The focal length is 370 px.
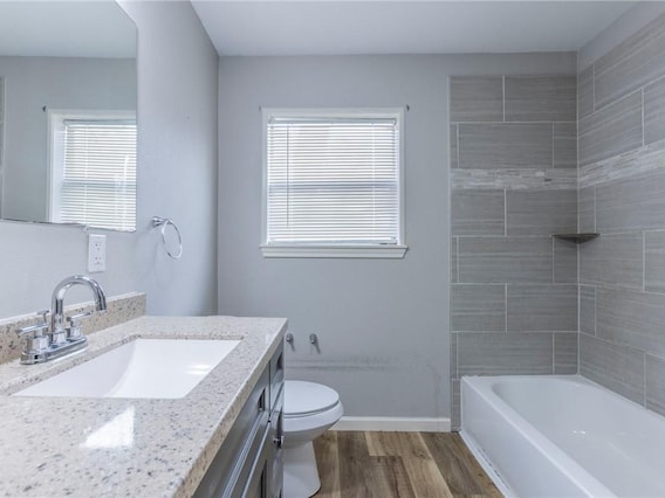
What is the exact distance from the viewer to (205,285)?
2.14 meters

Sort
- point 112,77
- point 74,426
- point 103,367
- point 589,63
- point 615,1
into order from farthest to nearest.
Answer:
point 589,63 → point 615,1 → point 112,77 → point 103,367 → point 74,426

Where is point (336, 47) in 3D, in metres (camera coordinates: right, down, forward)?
(0.02, -1.26, 2.29)

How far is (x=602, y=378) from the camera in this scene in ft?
7.19

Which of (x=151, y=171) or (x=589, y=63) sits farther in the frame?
(x=589, y=63)

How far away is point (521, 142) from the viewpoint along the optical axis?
7.74ft

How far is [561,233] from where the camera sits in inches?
93.3

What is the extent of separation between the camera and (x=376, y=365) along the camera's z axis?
7.72 feet

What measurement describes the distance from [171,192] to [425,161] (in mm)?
1542

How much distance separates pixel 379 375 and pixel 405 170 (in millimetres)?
1331

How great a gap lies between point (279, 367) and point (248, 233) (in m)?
1.27

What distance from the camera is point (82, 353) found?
0.87 meters

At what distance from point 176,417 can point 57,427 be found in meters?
0.16

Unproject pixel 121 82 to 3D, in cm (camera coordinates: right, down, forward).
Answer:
(-72, -56, 122)

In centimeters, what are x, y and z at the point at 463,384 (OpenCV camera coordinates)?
(81, 85, 231)

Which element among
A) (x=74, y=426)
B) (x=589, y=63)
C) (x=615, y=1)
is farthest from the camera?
(x=589, y=63)

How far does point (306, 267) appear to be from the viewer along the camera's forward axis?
2365mm

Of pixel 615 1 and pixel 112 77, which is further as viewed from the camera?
pixel 615 1

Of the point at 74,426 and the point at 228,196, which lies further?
the point at 228,196

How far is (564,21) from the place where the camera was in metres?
2.09

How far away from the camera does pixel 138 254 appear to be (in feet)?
4.55

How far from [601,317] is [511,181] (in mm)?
956

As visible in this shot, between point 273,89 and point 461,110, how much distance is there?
4.01 feet
